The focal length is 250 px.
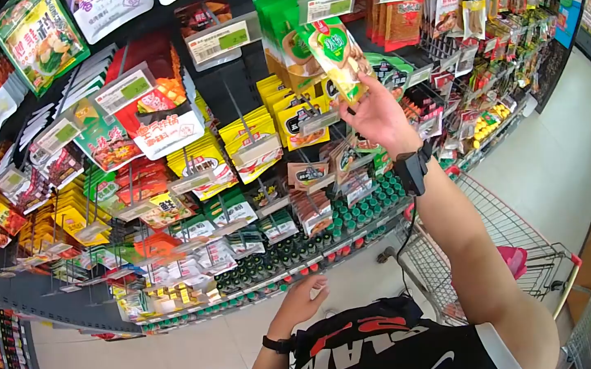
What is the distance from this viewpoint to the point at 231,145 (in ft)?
1.740

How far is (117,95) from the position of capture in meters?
0.262

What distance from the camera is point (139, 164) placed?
1.746ft

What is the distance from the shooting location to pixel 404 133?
374 millimetres

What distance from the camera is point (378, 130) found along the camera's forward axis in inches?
15.26

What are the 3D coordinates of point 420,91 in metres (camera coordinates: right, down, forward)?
(0.493, -0.342, 0.844)

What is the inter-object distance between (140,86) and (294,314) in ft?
1.639

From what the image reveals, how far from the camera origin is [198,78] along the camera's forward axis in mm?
602

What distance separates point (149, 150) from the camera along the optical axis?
0.410m

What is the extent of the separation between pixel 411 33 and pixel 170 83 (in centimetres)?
57.0

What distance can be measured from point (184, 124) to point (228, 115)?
0.357 m

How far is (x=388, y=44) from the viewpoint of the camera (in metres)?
0.528

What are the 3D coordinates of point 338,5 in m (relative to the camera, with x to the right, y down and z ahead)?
(0.071, -0.265, 0.304)

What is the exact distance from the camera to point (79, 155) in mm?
436

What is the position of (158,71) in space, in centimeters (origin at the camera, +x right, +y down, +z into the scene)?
(-21.5, -17.3, 32.2)
